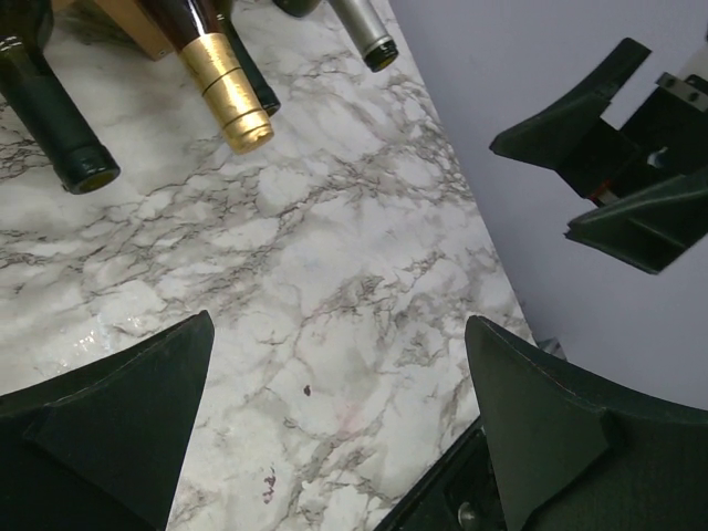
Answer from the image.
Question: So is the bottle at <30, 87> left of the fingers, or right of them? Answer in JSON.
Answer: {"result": "left"}

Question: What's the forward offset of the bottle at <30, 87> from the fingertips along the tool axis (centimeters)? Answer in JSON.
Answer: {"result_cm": 13.5}

